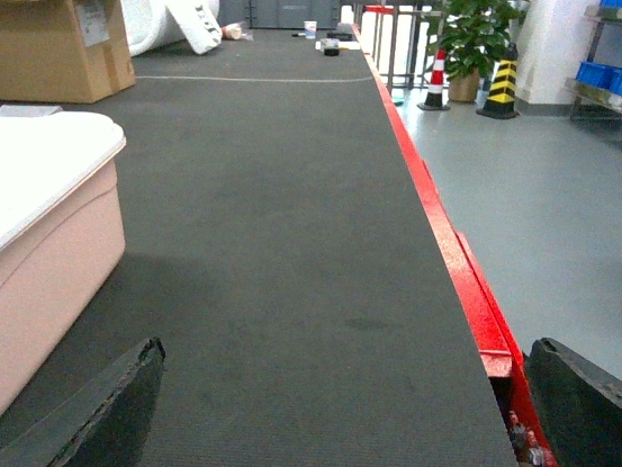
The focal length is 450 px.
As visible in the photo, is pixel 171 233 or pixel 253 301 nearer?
pixel 253 301

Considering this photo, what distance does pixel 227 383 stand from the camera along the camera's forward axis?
356 millimetres

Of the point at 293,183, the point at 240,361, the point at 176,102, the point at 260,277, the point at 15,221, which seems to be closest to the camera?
the point at 15,221

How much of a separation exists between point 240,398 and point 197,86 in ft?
3.923

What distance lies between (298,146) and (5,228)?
65.2cm

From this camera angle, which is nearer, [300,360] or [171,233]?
[300,360]

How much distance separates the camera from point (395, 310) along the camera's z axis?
0.442m

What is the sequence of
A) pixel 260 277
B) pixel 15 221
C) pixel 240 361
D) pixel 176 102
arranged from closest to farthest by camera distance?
pixel 15 221, pixel 240 361, pixel 260 277, pixel 176 102

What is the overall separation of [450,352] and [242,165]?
0.516 m

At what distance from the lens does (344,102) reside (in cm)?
118.3

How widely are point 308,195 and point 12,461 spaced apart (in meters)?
0.630

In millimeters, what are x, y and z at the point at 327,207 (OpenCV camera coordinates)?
(23, -37, 650)

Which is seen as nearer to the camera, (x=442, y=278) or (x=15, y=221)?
(x=15, y=221)

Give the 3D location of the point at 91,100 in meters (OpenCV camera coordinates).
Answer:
(-0.565, -0.342, 1.152)

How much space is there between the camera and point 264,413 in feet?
1.090

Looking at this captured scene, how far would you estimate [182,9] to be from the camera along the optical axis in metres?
1.835

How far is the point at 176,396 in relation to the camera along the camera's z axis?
343 millimetres

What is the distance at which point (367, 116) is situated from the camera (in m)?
1.077

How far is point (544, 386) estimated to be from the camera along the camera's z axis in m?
0.093

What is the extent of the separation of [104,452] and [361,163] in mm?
760

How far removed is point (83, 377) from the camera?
0.356 m

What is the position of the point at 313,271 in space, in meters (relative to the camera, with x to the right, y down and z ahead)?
(0.002, 0.043, 0.499)

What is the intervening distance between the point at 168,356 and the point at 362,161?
0.543m
